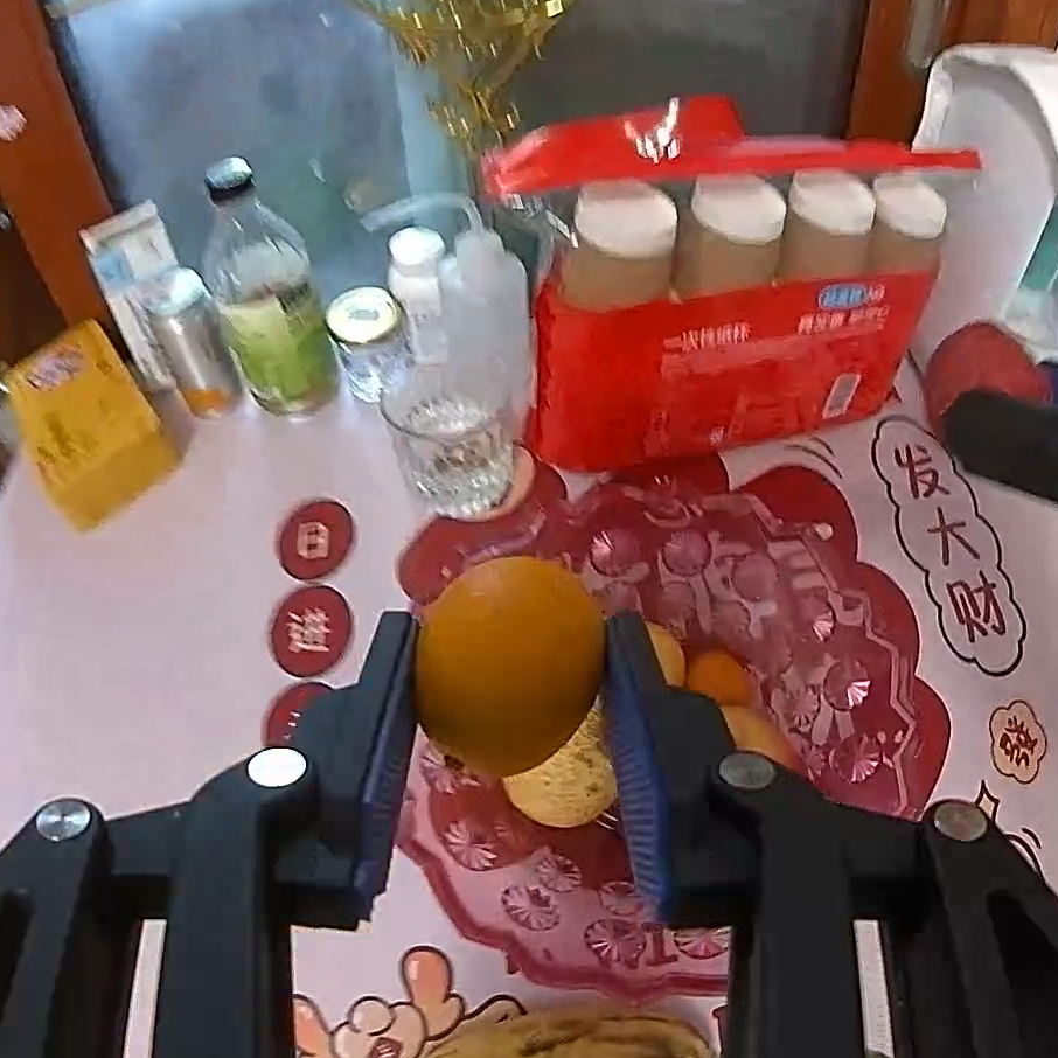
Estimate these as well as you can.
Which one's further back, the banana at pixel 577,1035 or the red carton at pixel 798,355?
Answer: the red carton
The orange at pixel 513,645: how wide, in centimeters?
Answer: about 3 cm
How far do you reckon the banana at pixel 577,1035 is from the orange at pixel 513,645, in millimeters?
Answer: about 276 mm
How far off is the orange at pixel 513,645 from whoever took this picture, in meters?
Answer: about 0.10 m
